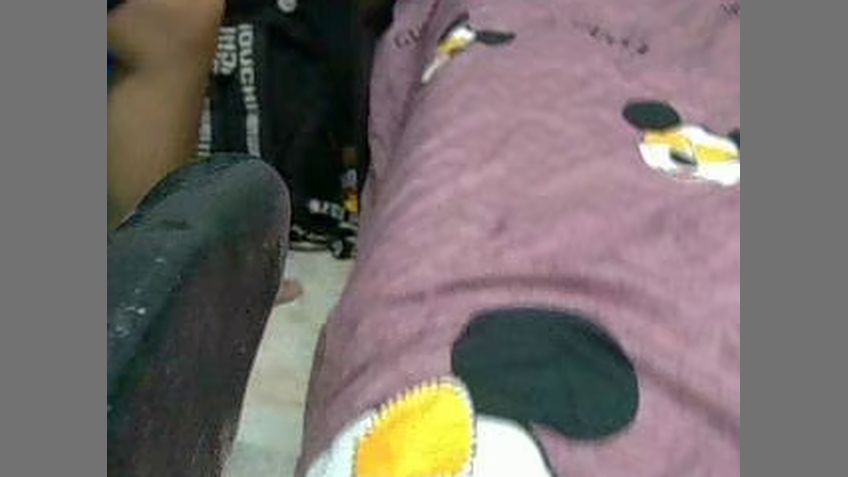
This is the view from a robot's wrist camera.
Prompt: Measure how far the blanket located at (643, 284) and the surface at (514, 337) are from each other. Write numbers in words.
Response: nine centimetres

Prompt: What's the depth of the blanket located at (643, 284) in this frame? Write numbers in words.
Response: forty-eight centimetres

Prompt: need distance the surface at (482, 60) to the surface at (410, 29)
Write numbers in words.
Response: thirty-eight centimetres

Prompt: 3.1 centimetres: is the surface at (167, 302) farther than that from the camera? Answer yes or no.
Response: yes

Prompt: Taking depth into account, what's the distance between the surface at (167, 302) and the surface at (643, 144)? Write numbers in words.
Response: sixty-one centimetres

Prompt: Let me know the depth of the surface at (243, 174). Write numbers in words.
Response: nine centimetres

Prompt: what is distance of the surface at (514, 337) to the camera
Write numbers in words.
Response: forty-six centimetres

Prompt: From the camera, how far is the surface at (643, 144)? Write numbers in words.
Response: sixty-four centimetres

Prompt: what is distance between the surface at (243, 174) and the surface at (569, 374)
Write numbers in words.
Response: thirty-six centimetres

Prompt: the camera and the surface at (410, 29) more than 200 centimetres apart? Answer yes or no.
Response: no

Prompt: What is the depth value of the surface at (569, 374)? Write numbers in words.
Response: forty-three centimetres

